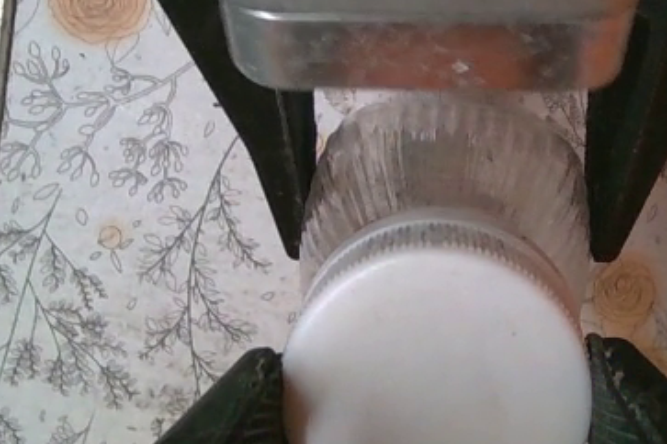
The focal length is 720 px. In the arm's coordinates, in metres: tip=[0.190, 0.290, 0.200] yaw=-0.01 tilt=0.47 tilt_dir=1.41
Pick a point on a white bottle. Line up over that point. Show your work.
White bottle: pixel (438, 378)
Where the gripper would land: (433, 377)
Gap right in the image ≈ 0.000 m
Gap up in the image ≈ 0.003 m
Image right, in the arm's axes = (cos(yaw), sin(yaw)) = (cos(-0.01), sin(-0.01)) = (1.000, -0.010)
Image up, in the arm's axes = (-sin(yaw), cos(yaw)) = (0.010, 1.000)
Move = gap right * image right + gap up * image up = 0.000 * (1.000, -0.010) + 0.003 * (0.010, 1.000) = (0.000, 0.003) m
Target = tip + move = (0.190, 0.290) + (0.000, 0.003) = (0.190, 0.293) m
Length of the move = sqrt(0.000^2 + 0.003^2) = 0.003 m
Lined up before moving (within 0.02 m)? 0.003 < 0.02, so yes
